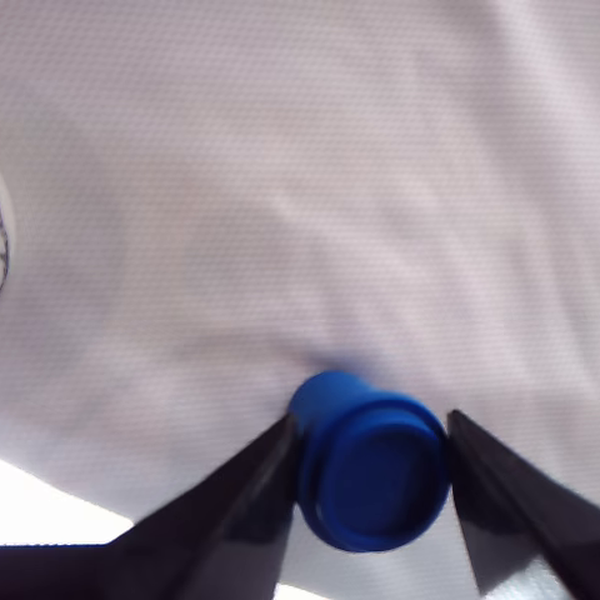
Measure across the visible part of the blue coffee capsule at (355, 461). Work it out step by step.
True size ≈ 3.2 cm
Endpoints: (298, 467), (447, 453)
Size in pixels = √((447 - 298)² + (467 - 453)²) = 150 px
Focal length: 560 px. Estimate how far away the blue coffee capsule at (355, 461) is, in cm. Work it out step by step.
Distance = focal length × true size / size in pixels = 560 × 3.2 / 150 = 11.9 cm
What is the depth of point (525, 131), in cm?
16.7
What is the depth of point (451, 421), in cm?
12.3
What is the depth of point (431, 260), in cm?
16.6
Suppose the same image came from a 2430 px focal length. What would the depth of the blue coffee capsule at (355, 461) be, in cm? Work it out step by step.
Distance = focal length × true size / size in pixels = 2430 × 3.2 / 150 = 51.8 cm
